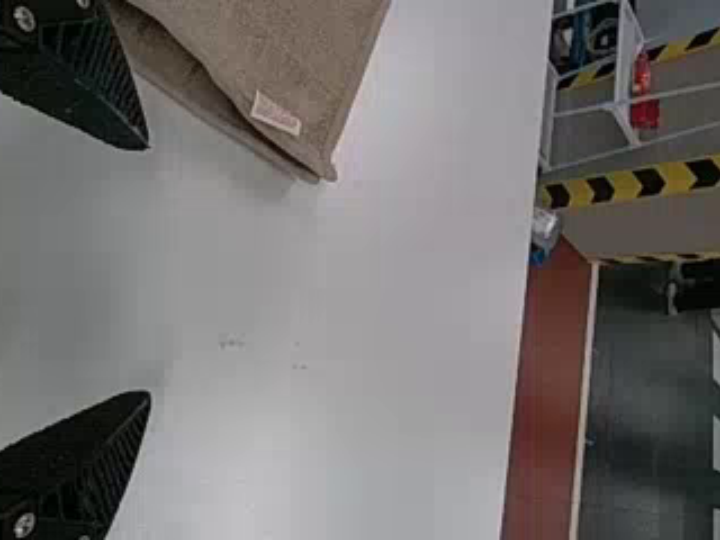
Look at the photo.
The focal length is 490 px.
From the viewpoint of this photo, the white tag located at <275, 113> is 0.24 m away.
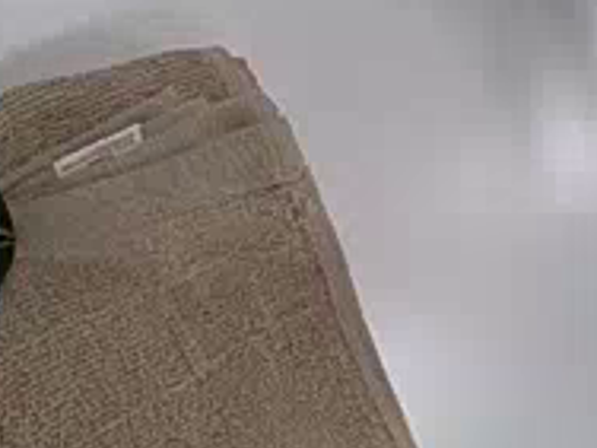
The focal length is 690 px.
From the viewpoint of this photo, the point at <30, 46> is 0.21 m away.
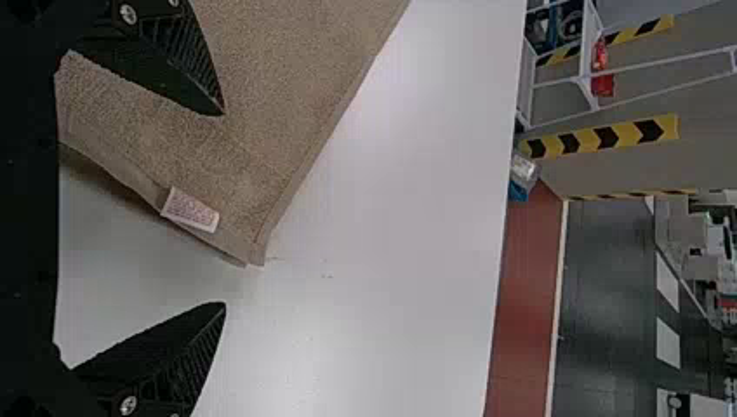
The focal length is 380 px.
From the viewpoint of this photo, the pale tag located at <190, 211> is 0.20 m away.
